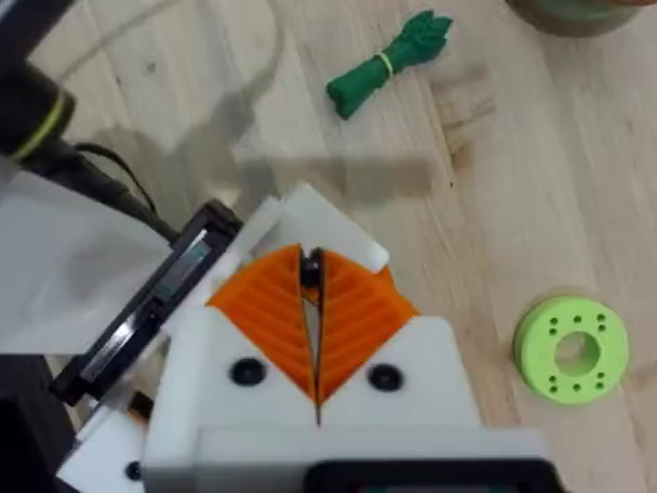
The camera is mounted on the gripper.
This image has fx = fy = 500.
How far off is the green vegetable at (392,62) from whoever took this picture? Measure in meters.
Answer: 0.367 m
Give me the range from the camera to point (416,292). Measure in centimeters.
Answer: 41.5 cm
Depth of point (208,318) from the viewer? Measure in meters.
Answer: 0.158 m
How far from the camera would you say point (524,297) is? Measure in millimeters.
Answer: 424 mm
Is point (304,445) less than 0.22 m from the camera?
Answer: Yes
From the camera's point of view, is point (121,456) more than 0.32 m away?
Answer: No
